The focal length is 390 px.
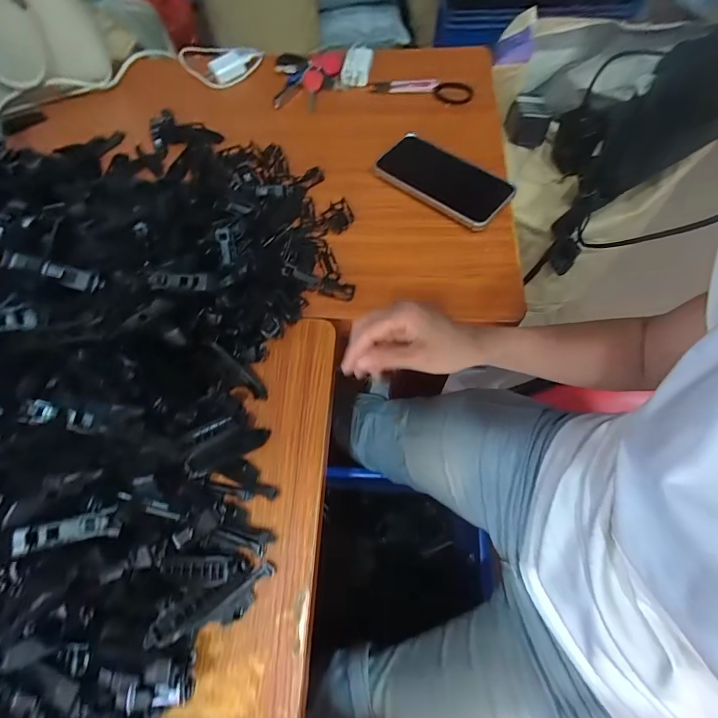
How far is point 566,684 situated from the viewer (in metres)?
0.377

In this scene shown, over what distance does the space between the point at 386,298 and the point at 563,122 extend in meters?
0.457

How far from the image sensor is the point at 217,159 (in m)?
0.510

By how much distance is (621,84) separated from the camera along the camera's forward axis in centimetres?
65.6

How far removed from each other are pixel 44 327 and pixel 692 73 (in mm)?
799

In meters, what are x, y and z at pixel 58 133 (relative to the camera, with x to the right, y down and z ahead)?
(-0.476, -0.359, 0.583)

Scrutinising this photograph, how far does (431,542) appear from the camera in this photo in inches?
28.69

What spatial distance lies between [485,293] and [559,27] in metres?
0.523

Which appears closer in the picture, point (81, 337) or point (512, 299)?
point (81, 337)

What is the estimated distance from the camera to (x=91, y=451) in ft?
0.963

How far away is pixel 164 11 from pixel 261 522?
1842mm

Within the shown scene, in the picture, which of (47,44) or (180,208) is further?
(47,44)

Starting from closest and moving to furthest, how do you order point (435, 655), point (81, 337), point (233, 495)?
point (81, 337)
point (233, 495)
point (435, 655)

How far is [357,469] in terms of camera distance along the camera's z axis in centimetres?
64.9

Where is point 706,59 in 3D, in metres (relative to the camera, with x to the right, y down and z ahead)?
(0.454, -0.393, 0.514)

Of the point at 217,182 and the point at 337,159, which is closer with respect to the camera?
the point at 217,182

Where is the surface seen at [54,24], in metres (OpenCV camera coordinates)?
(-0.429, -0.472, 0.512)

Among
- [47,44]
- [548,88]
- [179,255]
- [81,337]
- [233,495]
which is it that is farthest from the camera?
[548,88]

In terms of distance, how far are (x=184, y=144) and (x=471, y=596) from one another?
83.1 cm

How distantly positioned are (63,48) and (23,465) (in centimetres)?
62.6

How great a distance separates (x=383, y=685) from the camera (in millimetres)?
444

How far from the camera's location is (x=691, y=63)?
51.7cm

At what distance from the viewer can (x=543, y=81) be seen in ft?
2.199
